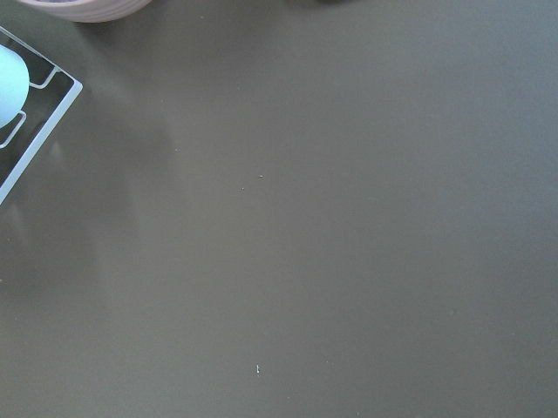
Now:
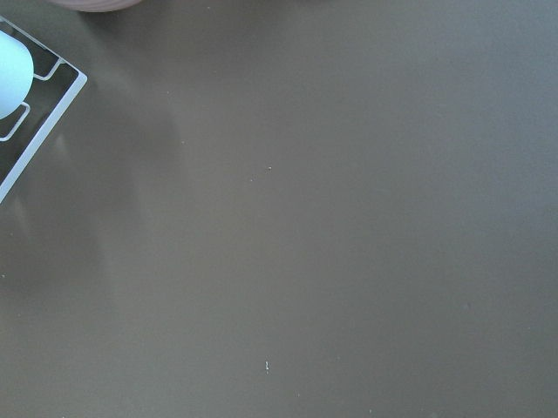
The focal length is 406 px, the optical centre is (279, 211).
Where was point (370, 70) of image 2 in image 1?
[360, 80]
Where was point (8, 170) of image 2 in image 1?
[4, 176]
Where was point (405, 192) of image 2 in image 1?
[394, 201]
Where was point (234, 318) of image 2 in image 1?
[226, 322]
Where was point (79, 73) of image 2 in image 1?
[75, 81]
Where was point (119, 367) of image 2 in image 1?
[113, 369]
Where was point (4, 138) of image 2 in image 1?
[1, 145]
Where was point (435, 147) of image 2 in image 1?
[423, 156]
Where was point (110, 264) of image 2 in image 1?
[105, 269]
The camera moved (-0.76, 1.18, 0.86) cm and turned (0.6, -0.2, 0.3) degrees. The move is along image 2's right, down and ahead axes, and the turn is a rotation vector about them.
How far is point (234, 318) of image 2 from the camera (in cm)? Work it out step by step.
In image 1: (226, 322)
Lens distortion: small
With the camera's turn undone = (226, 322) rotated by (-0.6, 0.2, -0.3) degrees = (228, 327)
Parallax in y = 327 − 318 = 9 px, too small to triangulate
Estimated depth ≈ 39.6 cm
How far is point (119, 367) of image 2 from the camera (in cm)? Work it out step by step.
In image 1: (113, 369)
Lens distortion: small
With the camera's turn undone = (113, 369) rotated by (-0.6, 0.2, -0.3) degrees = (115, 375)
Parallax in y = 375 − 367 = 8 px, too small to triangulate
Estimated depth ≈ 39.8 cm
